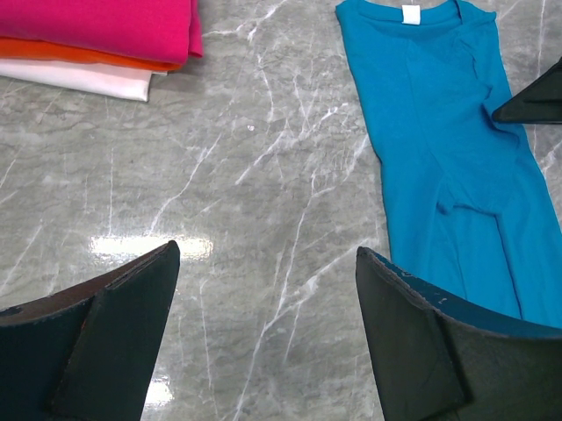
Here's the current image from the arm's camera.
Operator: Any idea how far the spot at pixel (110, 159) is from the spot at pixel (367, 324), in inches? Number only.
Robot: 12.0
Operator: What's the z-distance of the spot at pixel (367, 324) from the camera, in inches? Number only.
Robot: 5.1
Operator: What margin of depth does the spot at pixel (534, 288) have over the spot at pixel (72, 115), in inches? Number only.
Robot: 2.8
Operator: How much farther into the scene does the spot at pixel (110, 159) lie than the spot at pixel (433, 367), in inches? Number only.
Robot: 10.4
